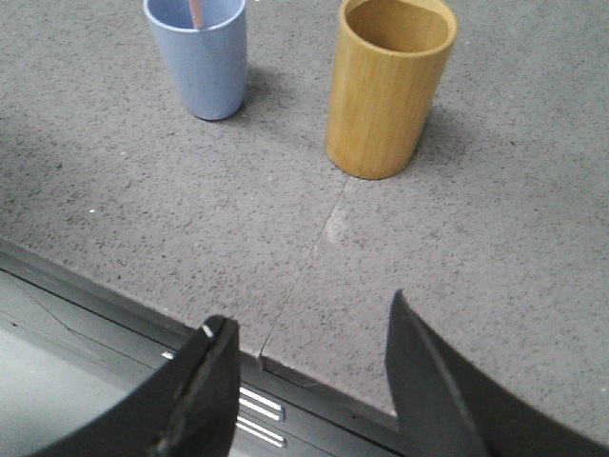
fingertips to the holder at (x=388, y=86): 5.5 cm right; 4.2 cm up; 23.4 cm forward
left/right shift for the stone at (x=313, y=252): 0.5 cm right
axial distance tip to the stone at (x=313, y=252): 23.8 cm
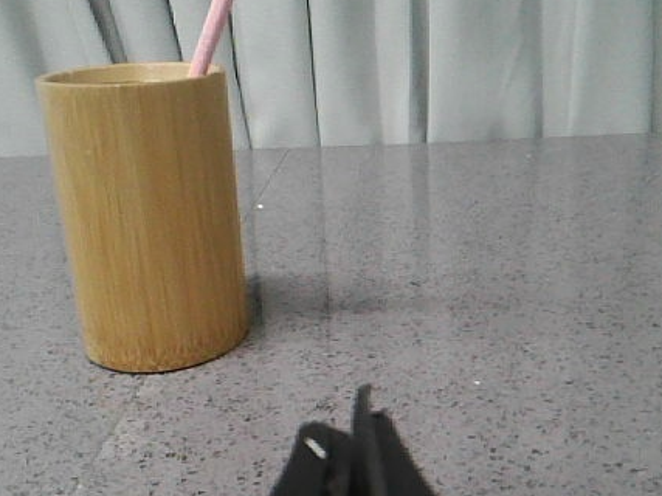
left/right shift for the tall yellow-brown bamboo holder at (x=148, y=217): 8.3 cm left
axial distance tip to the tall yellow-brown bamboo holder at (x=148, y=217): 21.1 cm
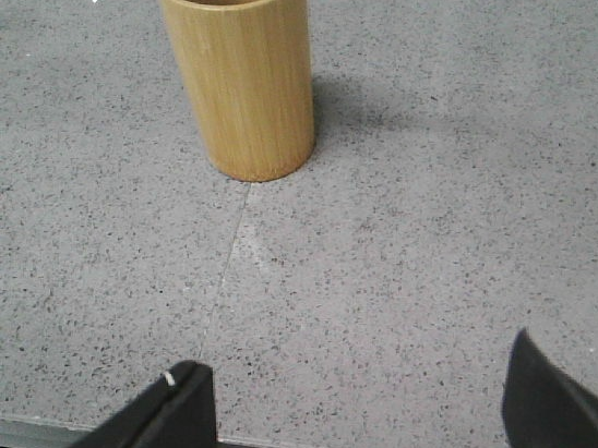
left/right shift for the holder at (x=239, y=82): 6.4 cm left
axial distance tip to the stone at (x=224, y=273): 21.1 cm
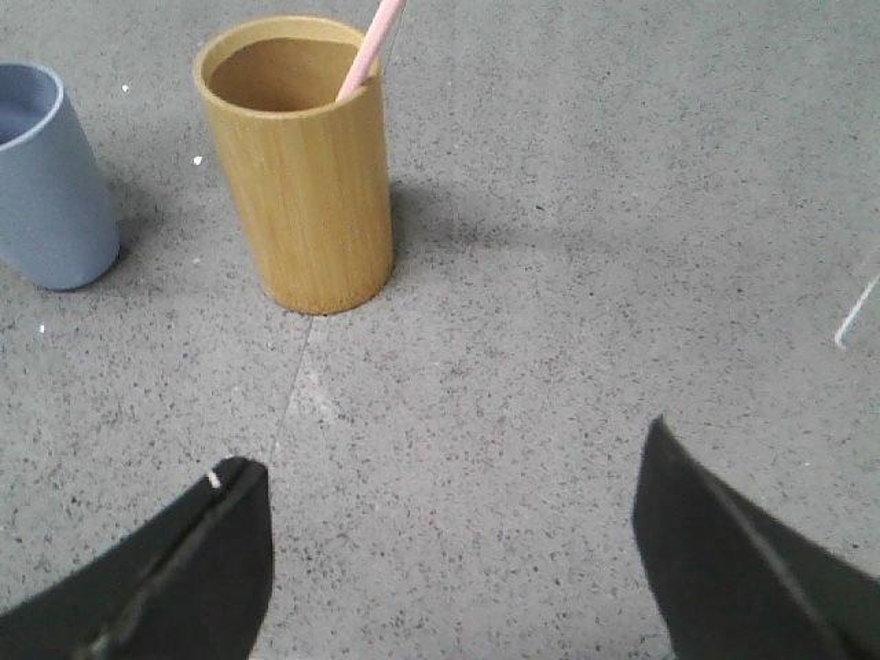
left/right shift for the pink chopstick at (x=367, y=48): 3.2 cm left
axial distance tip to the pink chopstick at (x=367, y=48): 19.6 cm
